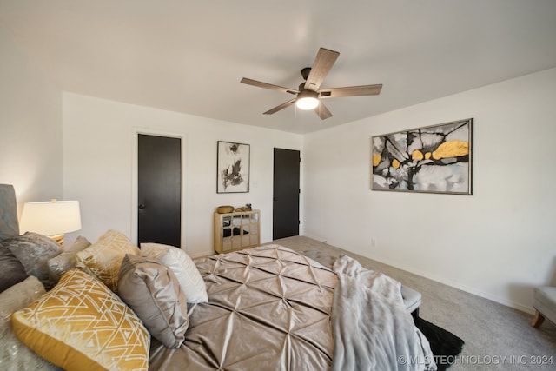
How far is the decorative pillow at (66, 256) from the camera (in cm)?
109.8
